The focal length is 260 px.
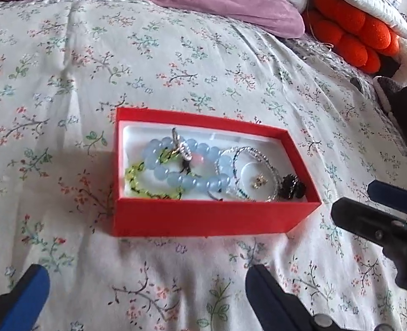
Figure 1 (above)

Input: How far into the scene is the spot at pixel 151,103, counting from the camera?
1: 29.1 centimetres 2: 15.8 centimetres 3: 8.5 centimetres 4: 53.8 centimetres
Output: 1
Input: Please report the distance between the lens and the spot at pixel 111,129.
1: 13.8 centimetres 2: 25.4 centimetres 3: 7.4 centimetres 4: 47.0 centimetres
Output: 2
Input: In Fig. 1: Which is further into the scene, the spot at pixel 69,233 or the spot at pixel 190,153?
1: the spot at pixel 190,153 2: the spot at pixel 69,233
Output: 1
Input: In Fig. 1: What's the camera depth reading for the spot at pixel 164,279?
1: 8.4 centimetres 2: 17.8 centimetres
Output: 2
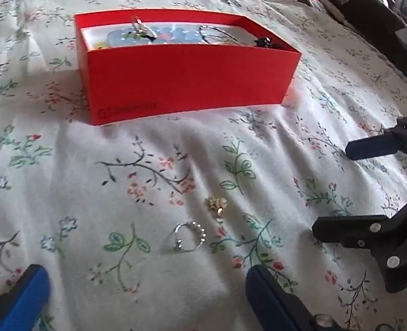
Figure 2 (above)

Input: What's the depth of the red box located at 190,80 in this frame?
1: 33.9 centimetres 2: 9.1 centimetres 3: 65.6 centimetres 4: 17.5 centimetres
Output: 4
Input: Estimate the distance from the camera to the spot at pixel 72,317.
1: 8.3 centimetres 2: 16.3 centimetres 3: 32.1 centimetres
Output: 1
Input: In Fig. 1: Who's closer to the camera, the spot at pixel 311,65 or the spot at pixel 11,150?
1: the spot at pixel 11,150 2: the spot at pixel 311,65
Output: 1
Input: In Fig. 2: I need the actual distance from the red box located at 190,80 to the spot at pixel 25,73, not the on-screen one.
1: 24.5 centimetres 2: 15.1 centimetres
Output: 2
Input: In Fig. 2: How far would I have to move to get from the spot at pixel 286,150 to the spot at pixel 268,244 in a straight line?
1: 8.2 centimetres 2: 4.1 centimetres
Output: 1
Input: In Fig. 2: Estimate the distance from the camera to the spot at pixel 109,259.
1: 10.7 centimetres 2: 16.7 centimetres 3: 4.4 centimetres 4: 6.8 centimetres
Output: 1
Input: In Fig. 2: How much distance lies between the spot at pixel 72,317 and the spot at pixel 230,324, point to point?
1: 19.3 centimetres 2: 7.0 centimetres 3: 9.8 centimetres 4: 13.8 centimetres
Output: 2
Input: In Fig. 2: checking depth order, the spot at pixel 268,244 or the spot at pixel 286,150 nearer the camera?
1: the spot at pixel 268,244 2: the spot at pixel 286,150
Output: 1
